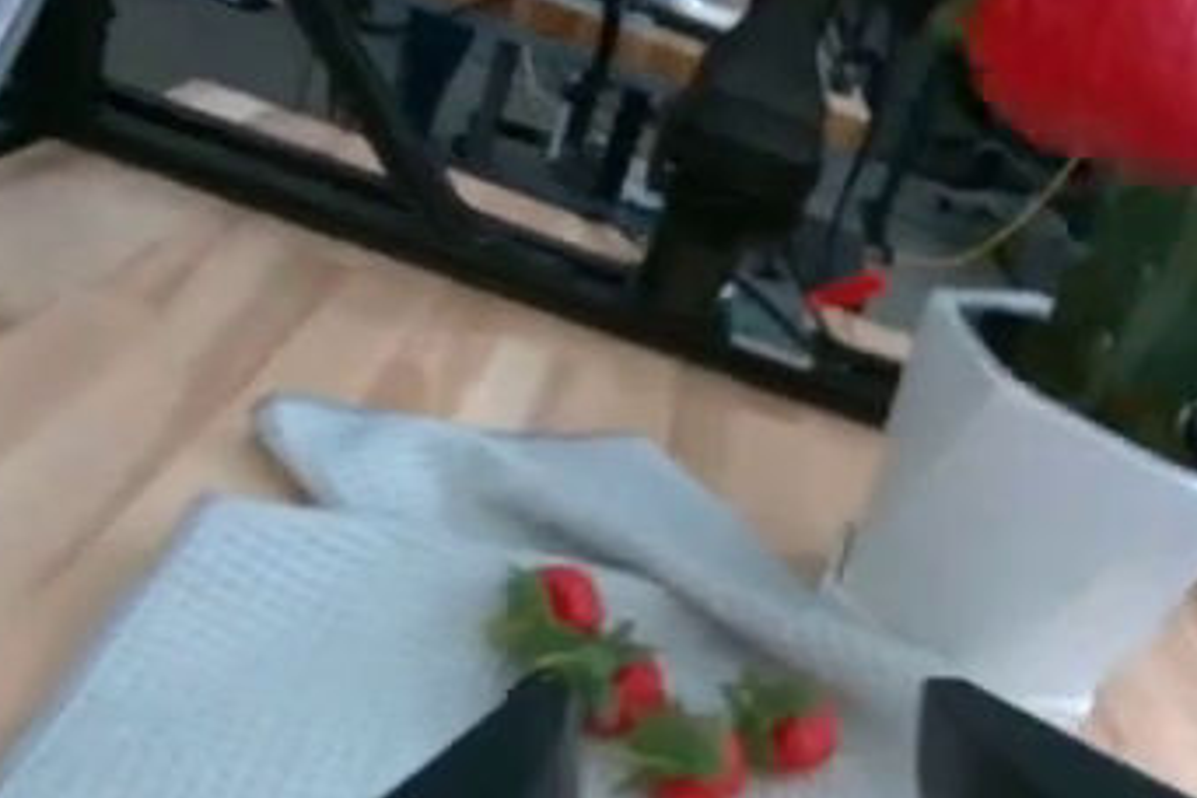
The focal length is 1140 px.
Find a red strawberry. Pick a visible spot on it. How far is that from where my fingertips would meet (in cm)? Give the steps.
Where the fingertips would meet: at (778, 727), depth ≈ 10.9 cm
Red strawberry: at (631, 694), depth ≈ 36.6 cm
Ahead = object depth - fingertip depth = 36.6 - 10.9 = 25.7 cm
Right of the fingertips ≈ -2.2 cm
Down from the fingertips ≈ 3.3 cm
Straight-line distance = sqrt(ahead^2 + right^2 + down^2) = sqrt(25.7^2 + (-2.2)^2 + 3.3^2) = 26.0 cm
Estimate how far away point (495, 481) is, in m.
0.46
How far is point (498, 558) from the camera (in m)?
0.41
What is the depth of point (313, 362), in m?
0.52
